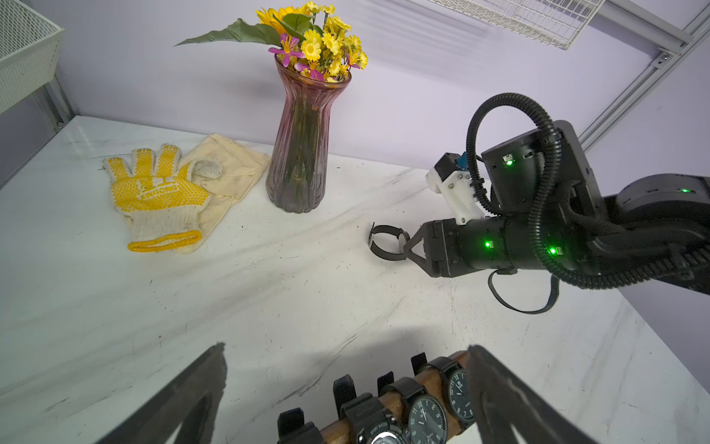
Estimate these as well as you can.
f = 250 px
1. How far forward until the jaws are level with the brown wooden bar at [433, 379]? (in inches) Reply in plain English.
About 3.4 in along the axis.
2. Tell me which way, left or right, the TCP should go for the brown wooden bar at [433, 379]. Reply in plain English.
Going by the photo, right.
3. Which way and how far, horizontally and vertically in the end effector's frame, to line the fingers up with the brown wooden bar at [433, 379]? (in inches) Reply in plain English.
The gripper should go 3.2 in to the right and 5.9 in down.
